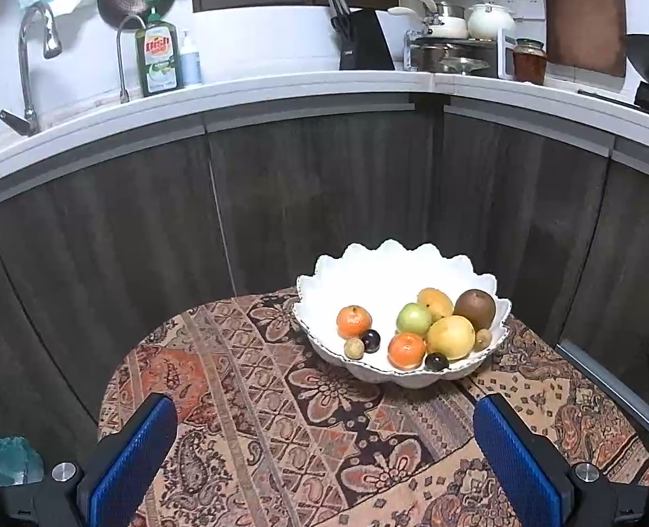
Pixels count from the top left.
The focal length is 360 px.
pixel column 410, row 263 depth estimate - 0.56 m
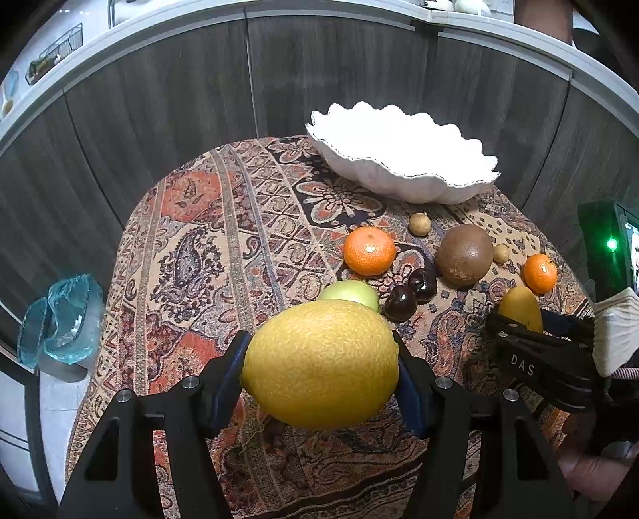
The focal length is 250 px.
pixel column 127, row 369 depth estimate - 0.15 m
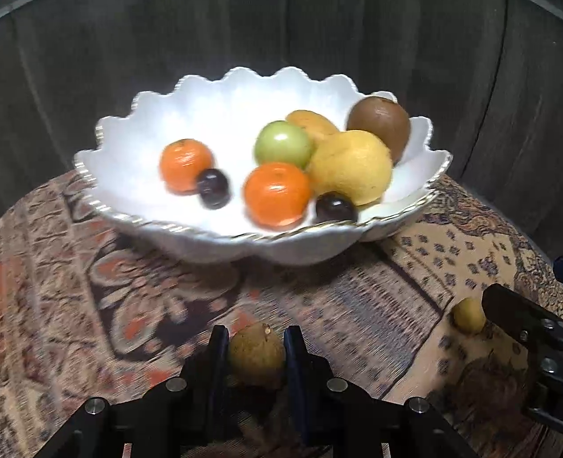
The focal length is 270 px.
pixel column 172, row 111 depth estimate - 0.26 m
